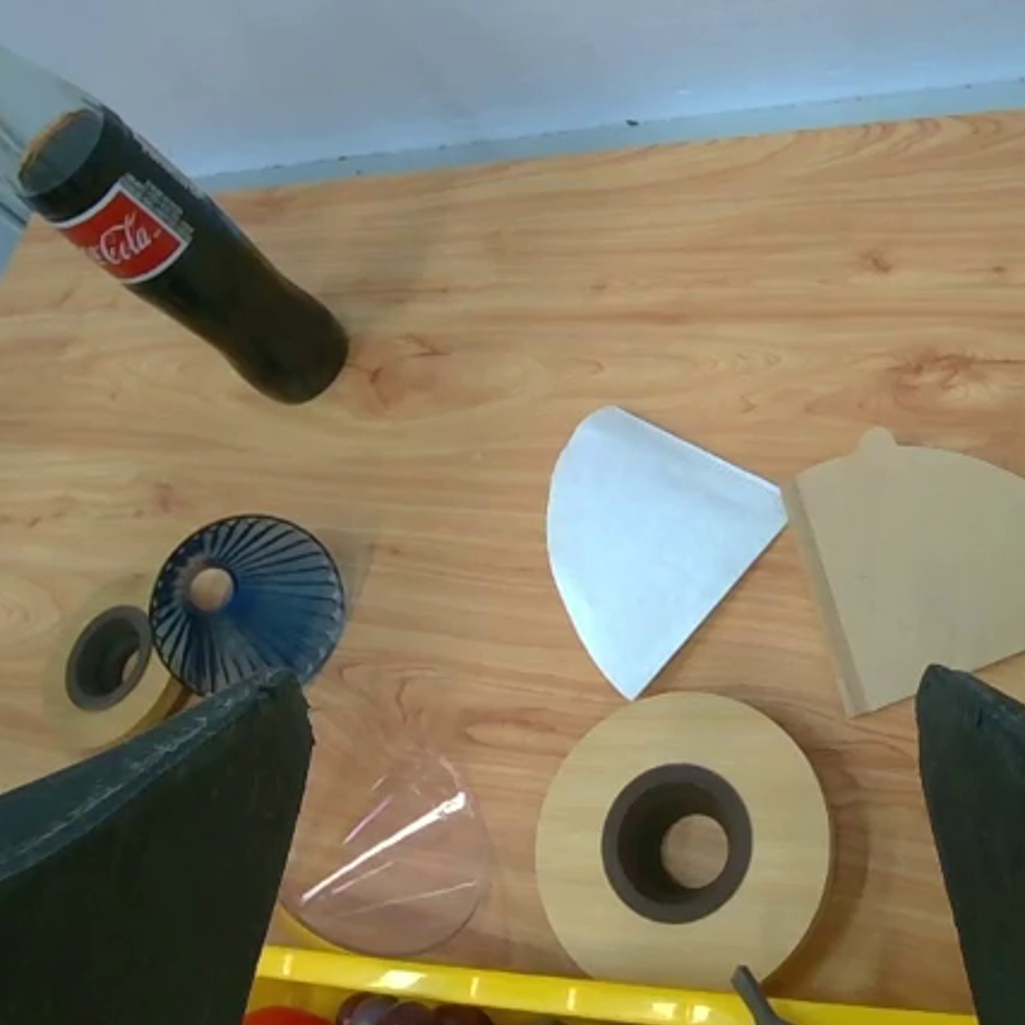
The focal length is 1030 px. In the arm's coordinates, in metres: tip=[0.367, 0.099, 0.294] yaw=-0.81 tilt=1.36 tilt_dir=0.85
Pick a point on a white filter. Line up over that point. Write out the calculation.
White filter: pixel (651, 546)
Going straight down, the gripper lands at: (883, 932)
Offset right in the picture ≈ -0.082 m
Offset up in the picture ≈ 0.169 m
Picture right, in the arm's axes = (cos(yaw), sin(yaw)) = (cos(-0.81), sin(-0.81)) = (0.689, -0.724)
Picture up, in the arm's axes = (-sin(yaw), cos(yaw)) = (0.724, 0.689)
Move = offset right * picture right + offset up * picture up = -0.082 * (0.689, -0.724) + 0.169 * (0.724, 0.689) = (0.066, 0.176) m
New position = tip + move = (0.367, 0.099) + (0.066, 0.176) = (0.433, 0.275) m
Length of the move = sqrt(0.066^2 + 0.176^2) = 0.188 m
Lined up before moving (within 0.02 m)? 0.188 >= 0.02, so no
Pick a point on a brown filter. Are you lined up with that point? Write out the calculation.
Brown filter: pixel (951, 565)
Going straight down, the gripper lands at: (883, 932)
Offset right in the picture ≈ 0.045 m
Offset up in the picture ≈ 0.136 m
Picture right, in the arm's axes = (cos(yaw), sin(yaw)) = (cos(-0.81), sin(-0.81)) = (0.689, -0.724)
Picture up, in the arm's axes = (-sin(yaw), cos(yaw)) = (0.724, 0.689)
Move = offset right * picture right + offset up * picture up = 0.045 * (0.689, -0.724) + 0.136 * (0.724, 0.689) = (0.129, 0.061) m
New position = tip + move = (0.367, 0.099) + (0.129, 0.061) = (0.496, 0.160) m
Length of the move = sqrt(0.129^2 + 0.061^2) = 0.143 m
Lined up (within 0.02 m)? 0.143 >= 0.02, so no
